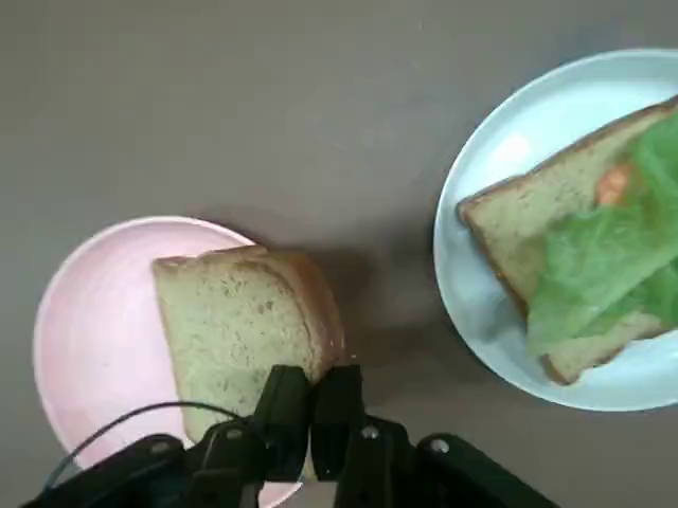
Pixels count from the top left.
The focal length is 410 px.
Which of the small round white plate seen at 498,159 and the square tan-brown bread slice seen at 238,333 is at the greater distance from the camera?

The small round white plate.

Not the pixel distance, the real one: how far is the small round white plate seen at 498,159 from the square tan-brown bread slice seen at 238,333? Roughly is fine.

164 millimeters.

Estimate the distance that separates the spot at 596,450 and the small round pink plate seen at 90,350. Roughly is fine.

329 millimeters.

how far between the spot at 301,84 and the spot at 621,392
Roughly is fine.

252 millimeters.

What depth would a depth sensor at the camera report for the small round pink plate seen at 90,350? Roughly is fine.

273 millimeters.

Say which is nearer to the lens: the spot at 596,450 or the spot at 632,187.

The spot at 632,187.

